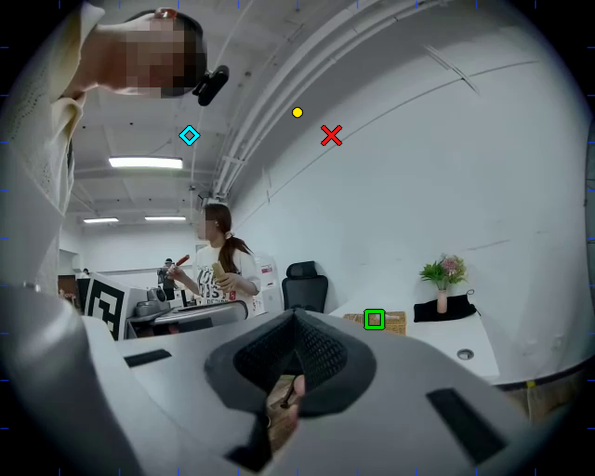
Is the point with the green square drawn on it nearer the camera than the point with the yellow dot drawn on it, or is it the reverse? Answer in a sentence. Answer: The point with the green square drawn on it sits closer.
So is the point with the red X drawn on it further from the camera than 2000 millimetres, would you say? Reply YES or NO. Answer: NO
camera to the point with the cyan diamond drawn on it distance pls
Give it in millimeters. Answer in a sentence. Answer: It's about 1776 millimetres away.
